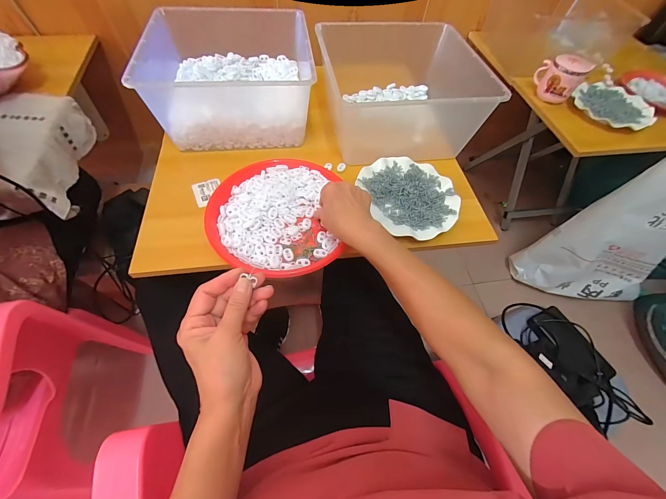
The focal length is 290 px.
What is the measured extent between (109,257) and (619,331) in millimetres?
1478

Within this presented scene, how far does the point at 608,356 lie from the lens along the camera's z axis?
94.0cm

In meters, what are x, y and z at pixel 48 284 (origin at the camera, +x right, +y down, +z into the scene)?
(-0.510, 0.062, 0.511)

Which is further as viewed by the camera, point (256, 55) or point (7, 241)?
point (256, 55)

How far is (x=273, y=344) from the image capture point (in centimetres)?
80.9

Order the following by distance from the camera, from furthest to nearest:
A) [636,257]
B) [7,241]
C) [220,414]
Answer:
[636,257]
[7,241]
[220,414]

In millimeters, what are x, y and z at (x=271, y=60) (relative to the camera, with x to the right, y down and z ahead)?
(-138, -426, 640)

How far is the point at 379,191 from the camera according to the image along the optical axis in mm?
512

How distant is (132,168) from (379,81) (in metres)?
0.920

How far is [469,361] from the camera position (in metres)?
0.294

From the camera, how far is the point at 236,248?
43.7 centimetres

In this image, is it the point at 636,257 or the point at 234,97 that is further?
the point at 636,257

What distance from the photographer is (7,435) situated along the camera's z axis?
0.471 meters

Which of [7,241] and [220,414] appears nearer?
[220,414]

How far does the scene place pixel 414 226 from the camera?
47.6cm

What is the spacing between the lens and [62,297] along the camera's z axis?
529 millimetres

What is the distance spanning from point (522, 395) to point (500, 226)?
977mm

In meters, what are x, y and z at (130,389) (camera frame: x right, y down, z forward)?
(-0.546, 0.377, 0.768)

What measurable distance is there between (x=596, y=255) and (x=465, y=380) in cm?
76.3

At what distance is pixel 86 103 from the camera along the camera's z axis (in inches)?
33.09

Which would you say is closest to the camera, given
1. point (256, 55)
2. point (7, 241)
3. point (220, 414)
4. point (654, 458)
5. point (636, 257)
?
point (220, 414)

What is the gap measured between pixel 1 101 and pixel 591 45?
1465mm

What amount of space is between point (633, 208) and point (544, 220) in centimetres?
32.8
